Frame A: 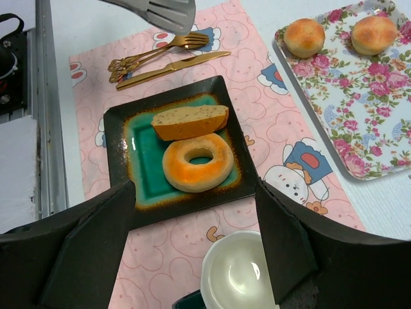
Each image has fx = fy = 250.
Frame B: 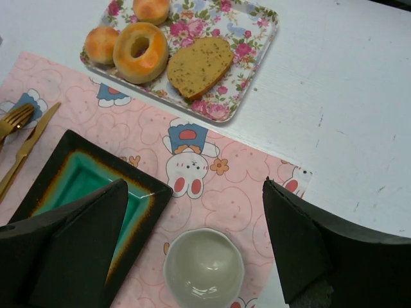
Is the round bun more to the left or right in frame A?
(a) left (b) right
b
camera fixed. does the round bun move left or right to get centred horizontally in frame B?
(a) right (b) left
a
